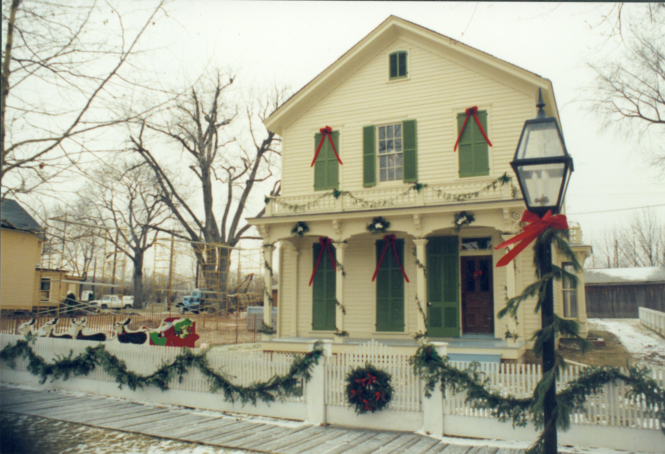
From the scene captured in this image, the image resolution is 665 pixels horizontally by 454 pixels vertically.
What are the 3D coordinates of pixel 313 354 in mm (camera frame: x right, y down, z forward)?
(-319, 2099, 8062)

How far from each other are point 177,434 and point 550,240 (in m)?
6.09

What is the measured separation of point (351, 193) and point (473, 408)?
8.49 meters

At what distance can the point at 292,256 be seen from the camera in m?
15.9

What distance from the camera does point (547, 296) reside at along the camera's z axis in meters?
4.05

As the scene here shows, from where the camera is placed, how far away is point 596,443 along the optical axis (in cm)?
643

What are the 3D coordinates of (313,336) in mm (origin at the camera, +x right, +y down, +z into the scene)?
(-590, 3405, 15195)

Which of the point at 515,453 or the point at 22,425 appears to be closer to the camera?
the point at 515,453

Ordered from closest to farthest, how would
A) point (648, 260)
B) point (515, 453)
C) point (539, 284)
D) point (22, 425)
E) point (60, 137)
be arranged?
point (539, 284)
point (60, 137)
point (515, 453)
point (22, 425)
point (648, 260)

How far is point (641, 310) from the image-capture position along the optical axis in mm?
25266

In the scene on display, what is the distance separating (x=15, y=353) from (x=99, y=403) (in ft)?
12.7

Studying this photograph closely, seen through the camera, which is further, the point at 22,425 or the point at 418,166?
the point at 418,166

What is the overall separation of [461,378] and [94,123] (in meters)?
5.90

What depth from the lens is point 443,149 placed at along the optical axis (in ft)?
47.0

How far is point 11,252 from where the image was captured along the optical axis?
28188mm

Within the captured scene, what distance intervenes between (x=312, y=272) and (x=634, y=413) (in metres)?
10.5

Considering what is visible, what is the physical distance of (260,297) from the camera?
39.4 metres

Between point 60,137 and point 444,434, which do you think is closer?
point 60,137

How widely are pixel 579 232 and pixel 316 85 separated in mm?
10603

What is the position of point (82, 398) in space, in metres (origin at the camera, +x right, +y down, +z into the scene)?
(-5.17, 3.54, 10.07)

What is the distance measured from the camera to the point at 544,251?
4.12 meters

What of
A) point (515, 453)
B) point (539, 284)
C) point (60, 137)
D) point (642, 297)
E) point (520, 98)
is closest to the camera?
point (539, 284)

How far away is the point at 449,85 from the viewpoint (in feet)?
47.5
